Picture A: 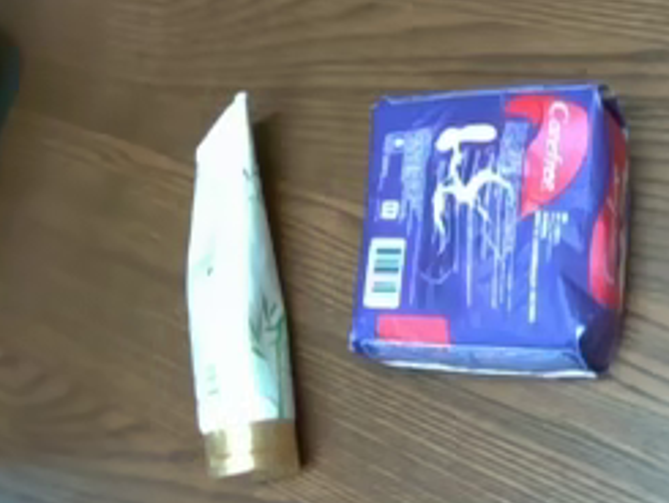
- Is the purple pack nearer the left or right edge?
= right
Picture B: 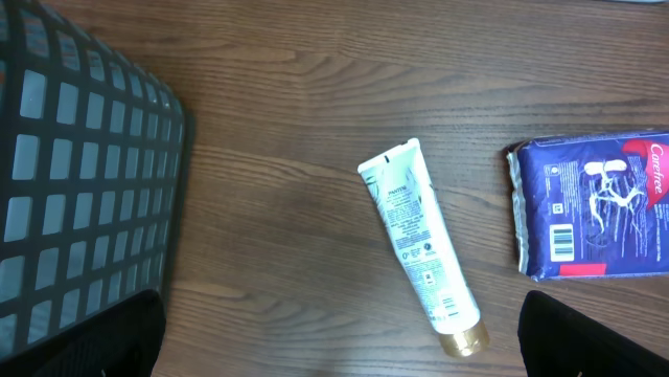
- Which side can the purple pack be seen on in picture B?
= right
